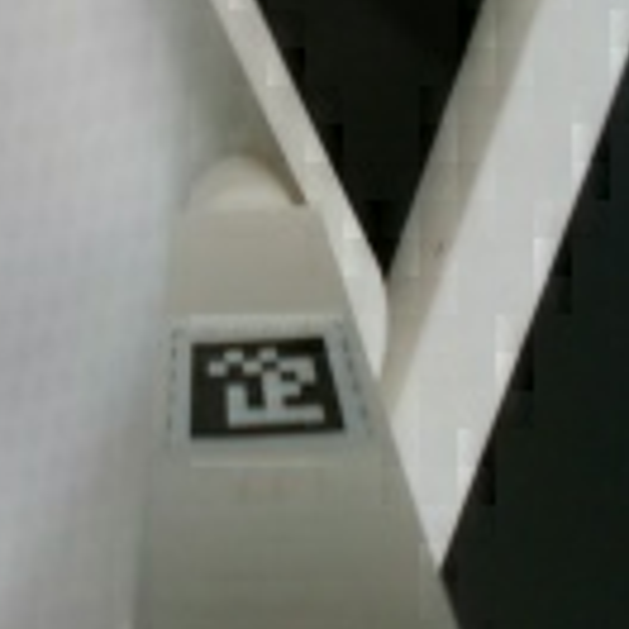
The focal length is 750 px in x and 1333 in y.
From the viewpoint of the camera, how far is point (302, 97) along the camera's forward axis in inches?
7.35

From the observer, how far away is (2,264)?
17.6 cm

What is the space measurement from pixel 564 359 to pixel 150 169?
0.370 ft

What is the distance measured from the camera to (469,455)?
0.17 m

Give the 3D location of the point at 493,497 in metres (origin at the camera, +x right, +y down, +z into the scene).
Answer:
(0.048, 0.028, 0.211)

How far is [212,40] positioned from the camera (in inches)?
6.93

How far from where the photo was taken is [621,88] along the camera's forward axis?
20.0 centimetres

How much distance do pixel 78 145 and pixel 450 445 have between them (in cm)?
9.5

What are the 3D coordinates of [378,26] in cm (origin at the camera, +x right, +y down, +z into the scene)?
(1.5, -4.0, 18.7)

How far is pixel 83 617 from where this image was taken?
0.631 feet

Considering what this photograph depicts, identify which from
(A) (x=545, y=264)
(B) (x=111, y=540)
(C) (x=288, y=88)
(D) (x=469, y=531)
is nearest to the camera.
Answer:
(C) (x=288, y=88)

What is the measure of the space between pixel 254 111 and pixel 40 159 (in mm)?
51

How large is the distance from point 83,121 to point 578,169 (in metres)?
0.11

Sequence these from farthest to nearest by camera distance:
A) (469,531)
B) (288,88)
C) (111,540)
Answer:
1. (469,531)
2. (111,540)
3. (288,88)

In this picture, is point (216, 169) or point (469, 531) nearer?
point (216, 169)

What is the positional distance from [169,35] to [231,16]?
0.02m

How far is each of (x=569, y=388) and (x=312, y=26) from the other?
0.09 m

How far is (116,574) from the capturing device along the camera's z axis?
0.630ft

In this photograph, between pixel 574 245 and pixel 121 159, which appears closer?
pixel 121 159

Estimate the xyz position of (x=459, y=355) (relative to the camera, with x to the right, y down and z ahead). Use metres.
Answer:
(0.032, 0.005, 0.169)

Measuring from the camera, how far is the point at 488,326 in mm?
169

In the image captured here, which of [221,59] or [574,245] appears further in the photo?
[574,245]

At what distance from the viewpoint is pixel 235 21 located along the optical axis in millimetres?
160
